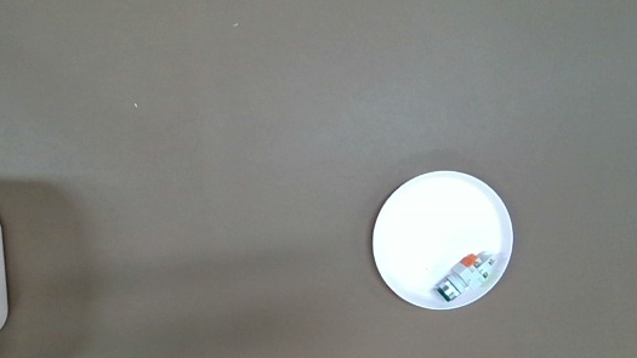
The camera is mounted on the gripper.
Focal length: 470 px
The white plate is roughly nineteen centimetres across.
